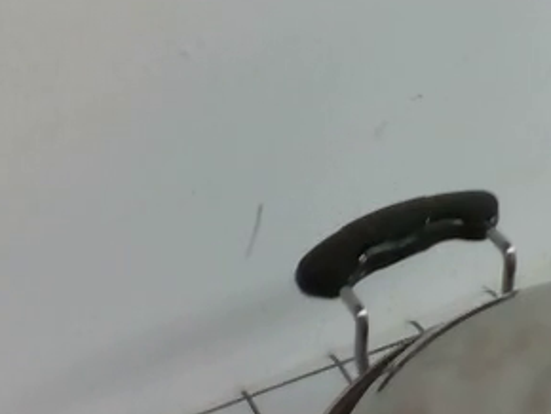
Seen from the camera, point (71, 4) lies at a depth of 43.9 cm.
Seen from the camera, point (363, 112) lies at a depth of 52.6 cm.
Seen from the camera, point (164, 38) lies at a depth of 46.3 cm.
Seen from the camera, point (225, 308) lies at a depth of 54.9 cm.
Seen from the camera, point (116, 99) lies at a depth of 46.8 cm.
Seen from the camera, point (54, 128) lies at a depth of 46.2 cm.
